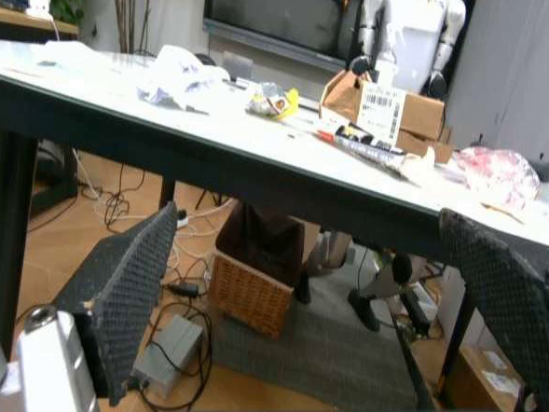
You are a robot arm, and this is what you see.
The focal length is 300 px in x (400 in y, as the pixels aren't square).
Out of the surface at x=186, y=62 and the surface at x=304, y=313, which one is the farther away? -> the surface at x=304, y=313
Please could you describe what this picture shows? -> A cluttered white table with crumpled paper, wrappers and a cardboard box on it stands above a floor with cables and a wicker basket, with dark gripper fingers at the sides and a white humanoid robot in the background.
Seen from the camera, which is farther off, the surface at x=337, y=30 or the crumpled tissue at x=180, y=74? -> the surface at x=337, y=30
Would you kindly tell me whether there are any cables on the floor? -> Yes, there are cables on the floor.
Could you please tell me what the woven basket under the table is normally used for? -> Holding rubbish or other items
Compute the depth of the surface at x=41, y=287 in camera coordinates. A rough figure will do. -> about 4ft
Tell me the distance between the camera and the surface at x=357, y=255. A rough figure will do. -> about 6ft
